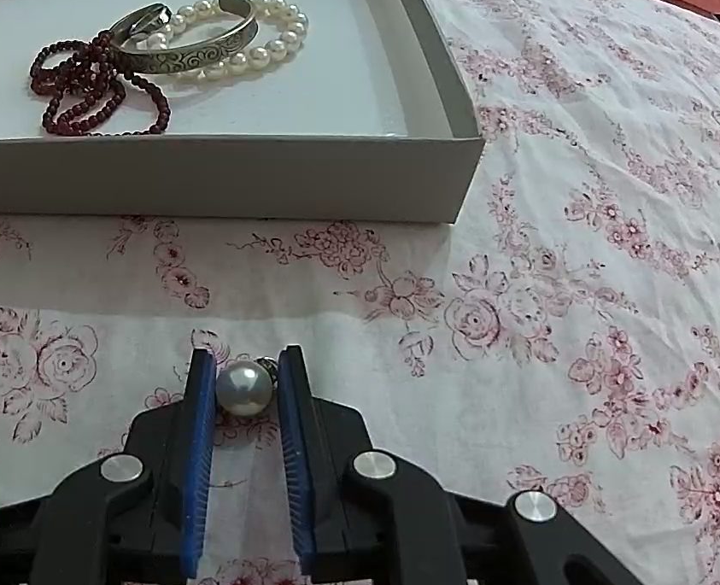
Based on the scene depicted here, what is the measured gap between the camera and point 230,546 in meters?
0.10

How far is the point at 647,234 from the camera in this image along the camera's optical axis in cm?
18.0

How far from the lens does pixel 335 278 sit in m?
0.15

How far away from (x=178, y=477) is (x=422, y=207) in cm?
10.7

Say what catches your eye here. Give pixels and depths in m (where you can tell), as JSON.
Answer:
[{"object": "pink floral cloth", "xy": [632, 279], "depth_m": 0.166}, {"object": "dark red bead string", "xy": [93, 100]}, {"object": "silver cuff", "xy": [196, 40]}, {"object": "pearl earring", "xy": [245, 388], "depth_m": 0.118}, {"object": "grey tray", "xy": [93, 185], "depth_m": 0.133}]

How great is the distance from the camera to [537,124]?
207mm

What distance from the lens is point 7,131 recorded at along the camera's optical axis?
0.531ft

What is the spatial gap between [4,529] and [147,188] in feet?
0.33

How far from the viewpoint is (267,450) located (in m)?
0.12

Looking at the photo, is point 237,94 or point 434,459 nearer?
point 434,459

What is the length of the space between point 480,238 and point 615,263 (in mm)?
52

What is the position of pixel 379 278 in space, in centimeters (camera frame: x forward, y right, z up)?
(15.1, 0.6, 0.4)

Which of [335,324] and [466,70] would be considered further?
[466,70]

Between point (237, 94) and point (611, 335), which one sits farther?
point (237, 94)

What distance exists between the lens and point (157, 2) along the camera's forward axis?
204mm

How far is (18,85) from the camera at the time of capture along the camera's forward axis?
0.18 meters

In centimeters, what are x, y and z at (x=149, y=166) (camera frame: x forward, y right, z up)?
(12.9, -5.6, 3.3)

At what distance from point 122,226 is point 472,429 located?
116mm
